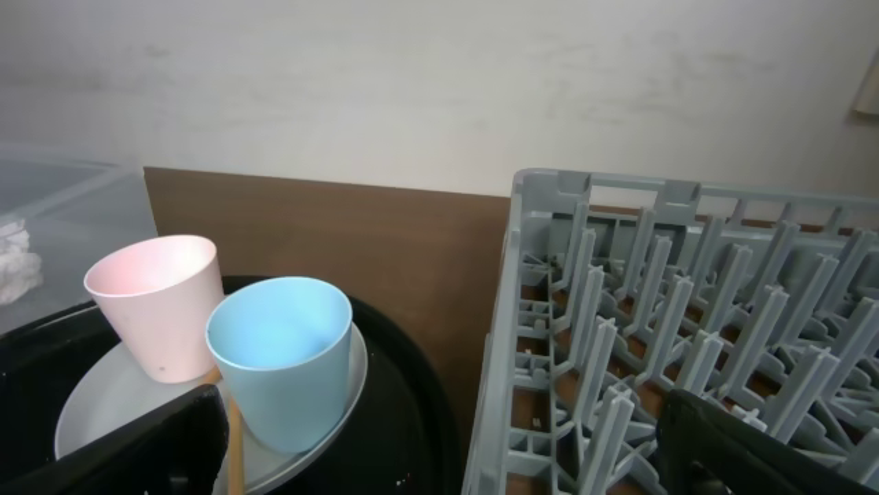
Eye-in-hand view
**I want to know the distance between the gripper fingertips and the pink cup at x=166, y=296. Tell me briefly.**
I estimate 23.6 cm.

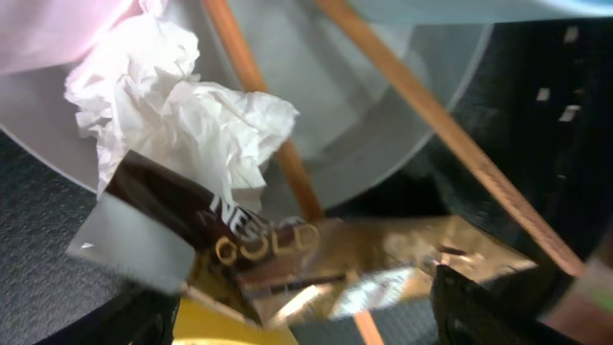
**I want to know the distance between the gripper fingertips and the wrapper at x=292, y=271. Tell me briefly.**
I estimate 1.1 cm.

